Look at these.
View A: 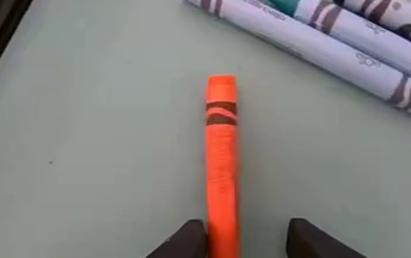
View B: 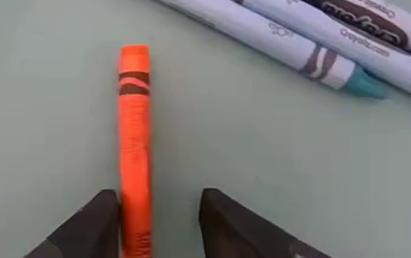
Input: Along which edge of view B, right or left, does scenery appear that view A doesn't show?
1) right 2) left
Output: 1
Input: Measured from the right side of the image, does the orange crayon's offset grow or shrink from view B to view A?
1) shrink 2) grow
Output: 1
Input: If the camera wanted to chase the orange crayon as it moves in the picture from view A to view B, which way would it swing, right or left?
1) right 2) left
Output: 2
